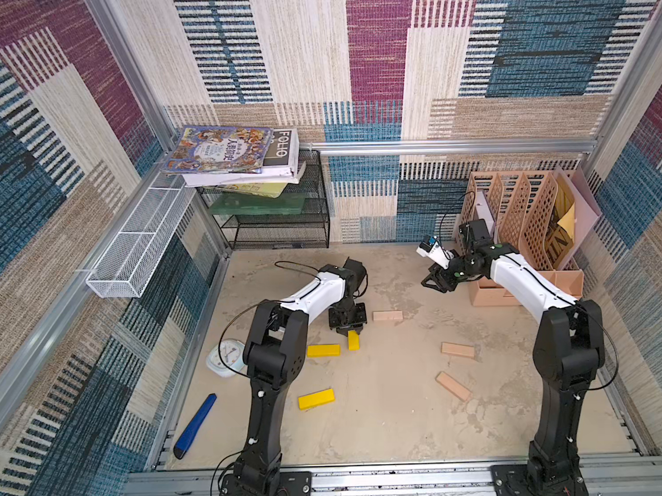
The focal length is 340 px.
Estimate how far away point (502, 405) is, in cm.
86.9
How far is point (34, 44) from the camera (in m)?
0.57
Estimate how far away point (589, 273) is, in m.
1.05
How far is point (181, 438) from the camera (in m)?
0.82
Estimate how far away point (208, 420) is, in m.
0.85
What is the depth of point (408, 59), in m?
0.80
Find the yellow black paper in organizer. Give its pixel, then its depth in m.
(559, 237), 1.008 m
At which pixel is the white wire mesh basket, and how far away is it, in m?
(126, 264), 0.725 m
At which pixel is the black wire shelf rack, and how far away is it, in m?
(247, 216), 1.162 m
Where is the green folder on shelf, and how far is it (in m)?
(221, 203), 1.014 m
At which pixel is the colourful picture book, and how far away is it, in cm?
(203, 149), 83.0 cm
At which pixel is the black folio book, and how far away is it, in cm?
(282, 165), 82.0 cm
